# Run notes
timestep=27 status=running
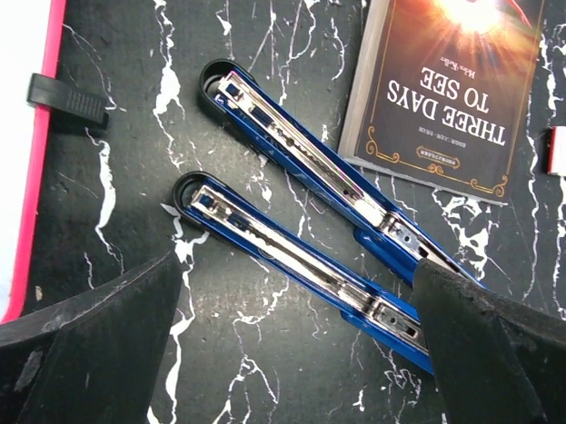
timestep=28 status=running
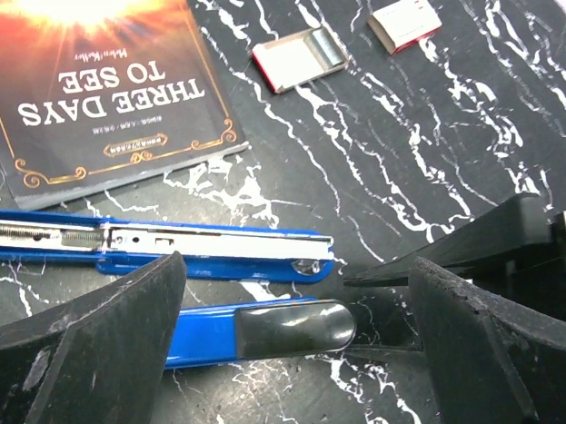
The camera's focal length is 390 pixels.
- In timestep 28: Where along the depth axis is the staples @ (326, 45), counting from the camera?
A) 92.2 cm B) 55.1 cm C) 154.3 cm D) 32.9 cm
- D)
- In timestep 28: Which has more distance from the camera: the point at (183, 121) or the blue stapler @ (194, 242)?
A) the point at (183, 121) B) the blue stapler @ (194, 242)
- A)
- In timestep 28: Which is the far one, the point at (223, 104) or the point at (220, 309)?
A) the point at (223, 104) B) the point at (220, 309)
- A)
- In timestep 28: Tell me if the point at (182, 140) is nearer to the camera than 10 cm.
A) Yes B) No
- B)
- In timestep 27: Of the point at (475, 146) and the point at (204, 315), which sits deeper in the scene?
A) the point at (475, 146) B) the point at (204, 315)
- A)
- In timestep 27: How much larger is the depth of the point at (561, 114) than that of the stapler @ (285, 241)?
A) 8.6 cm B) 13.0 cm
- A)
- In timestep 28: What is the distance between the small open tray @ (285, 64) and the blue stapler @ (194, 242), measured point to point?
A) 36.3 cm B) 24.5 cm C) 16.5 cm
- C)
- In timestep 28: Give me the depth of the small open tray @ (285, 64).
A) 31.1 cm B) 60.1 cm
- A)
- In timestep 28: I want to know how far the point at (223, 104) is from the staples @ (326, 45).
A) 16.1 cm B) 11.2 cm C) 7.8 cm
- B)
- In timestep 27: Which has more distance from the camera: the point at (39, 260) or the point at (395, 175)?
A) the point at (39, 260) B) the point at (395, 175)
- B)
